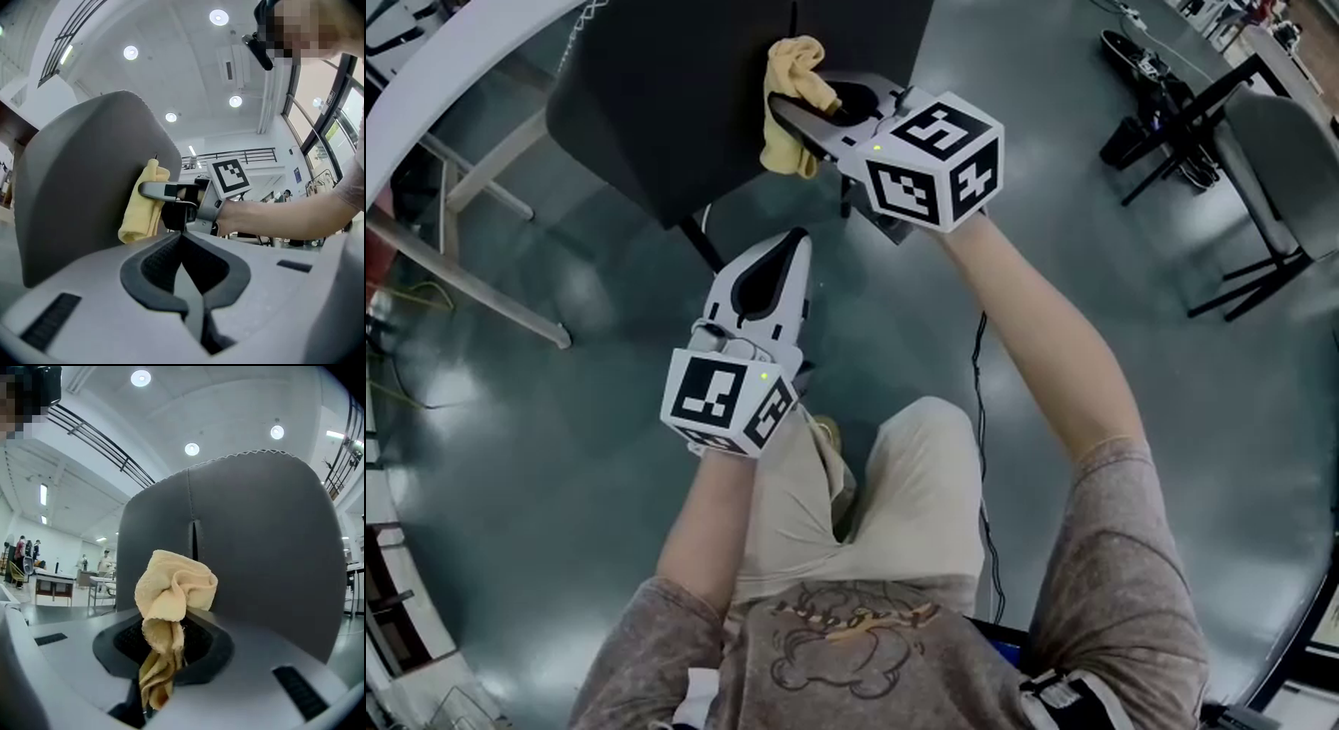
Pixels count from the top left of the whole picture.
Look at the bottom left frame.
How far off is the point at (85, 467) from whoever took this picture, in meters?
1.25 meters.
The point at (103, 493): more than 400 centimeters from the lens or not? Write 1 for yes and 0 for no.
0
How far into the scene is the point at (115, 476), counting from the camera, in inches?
73 inches.
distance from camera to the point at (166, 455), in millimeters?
3865 millimeters.
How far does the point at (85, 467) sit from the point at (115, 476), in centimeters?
68 centimeters.
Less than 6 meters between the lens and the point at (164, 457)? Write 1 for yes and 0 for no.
1
